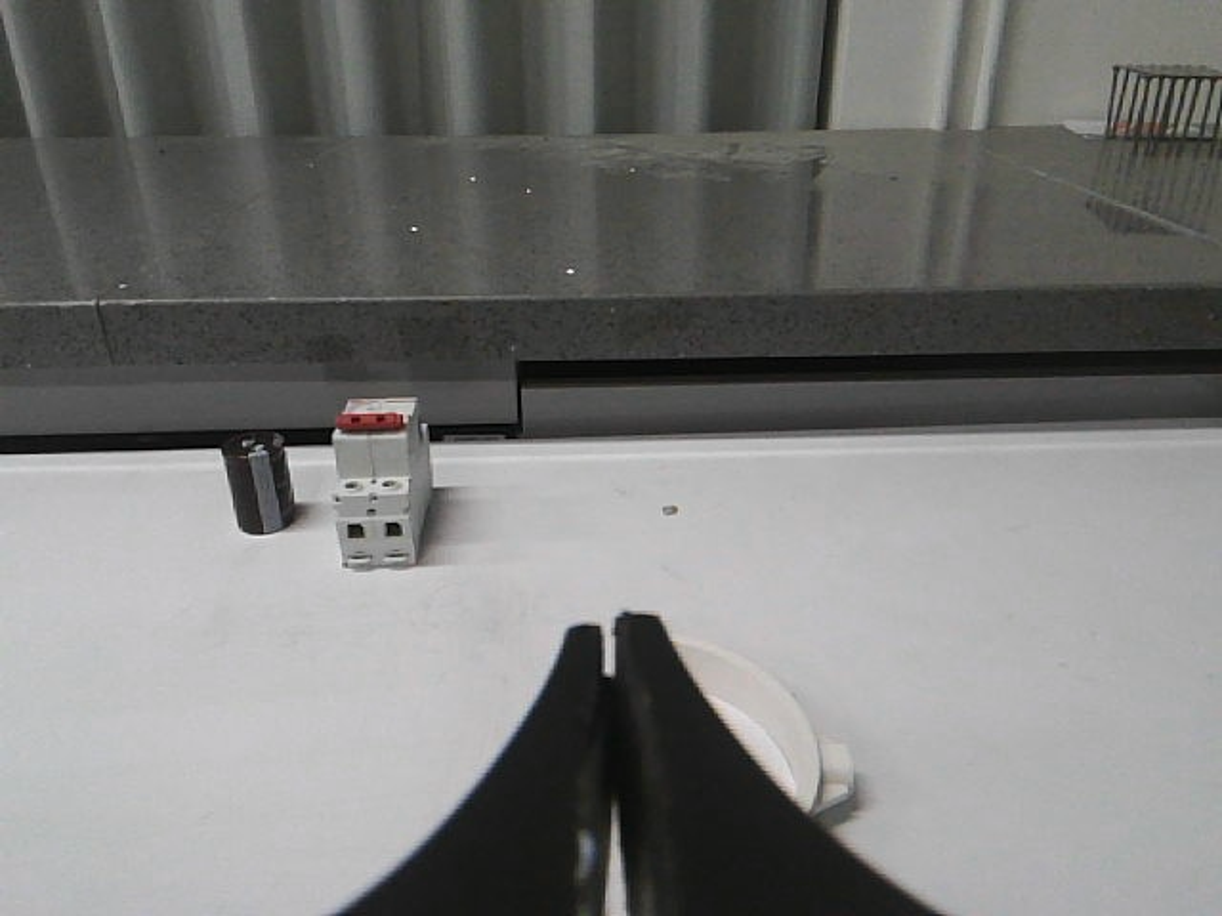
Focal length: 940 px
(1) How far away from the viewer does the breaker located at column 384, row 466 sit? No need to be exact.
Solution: 0.45 meters
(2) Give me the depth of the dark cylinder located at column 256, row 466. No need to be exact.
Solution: 0.48 meters
